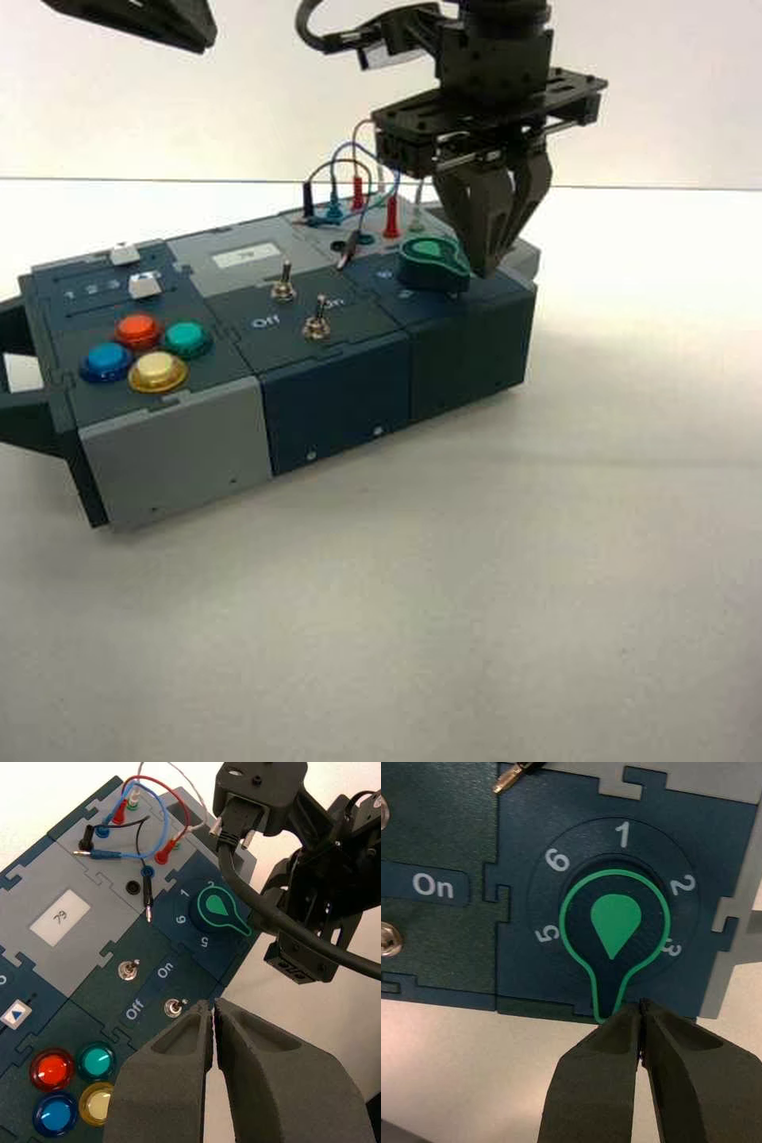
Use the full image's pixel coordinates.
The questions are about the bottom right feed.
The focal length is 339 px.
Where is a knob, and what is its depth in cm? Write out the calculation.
Position in the image: (614, 925)
Edge pixels: (571, 956), (670, 914)
Span in the image = √((670 − 571)² + (956 − 914)²) = 108 px
True span ≈ 4.1 cm
Depth = focal length × true span ÷ span in the image = 339 × 4.1 ÷ 108 = 12.9 cm
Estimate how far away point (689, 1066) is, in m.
0.079
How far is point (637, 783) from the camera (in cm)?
12.7
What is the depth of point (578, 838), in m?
0.134
